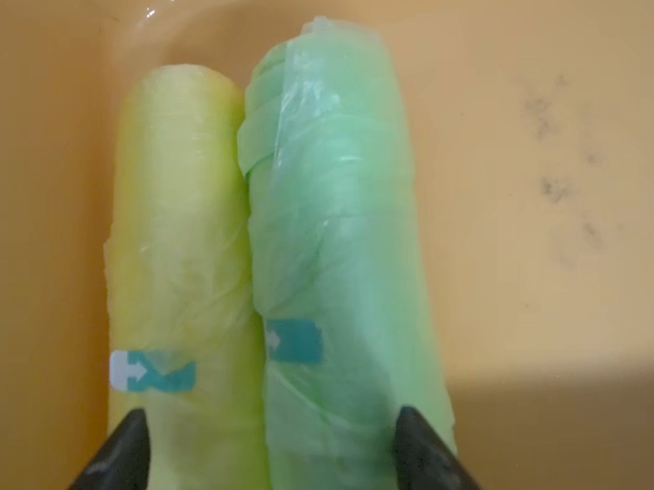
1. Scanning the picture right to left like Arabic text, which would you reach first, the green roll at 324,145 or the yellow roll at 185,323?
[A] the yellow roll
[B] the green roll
B
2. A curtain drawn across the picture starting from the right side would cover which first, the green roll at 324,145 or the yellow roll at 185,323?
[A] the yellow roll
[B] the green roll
B
